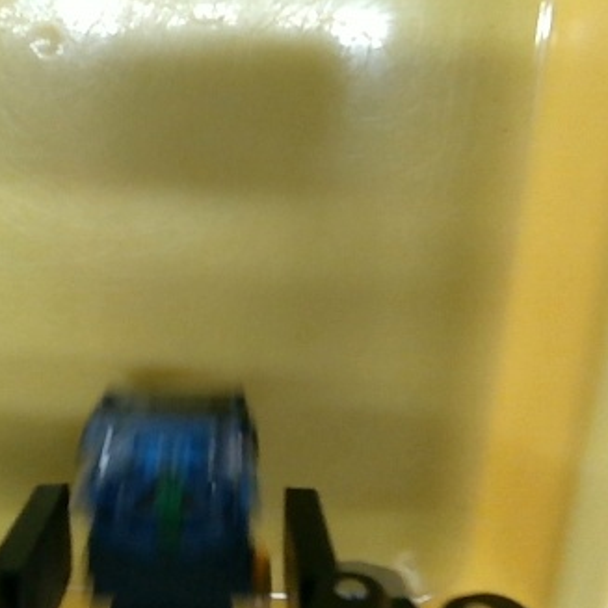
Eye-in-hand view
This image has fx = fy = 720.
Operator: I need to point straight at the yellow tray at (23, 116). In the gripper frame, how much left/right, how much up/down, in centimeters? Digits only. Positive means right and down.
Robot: [-3, -9]
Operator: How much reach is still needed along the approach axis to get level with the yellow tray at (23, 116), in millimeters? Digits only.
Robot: 8
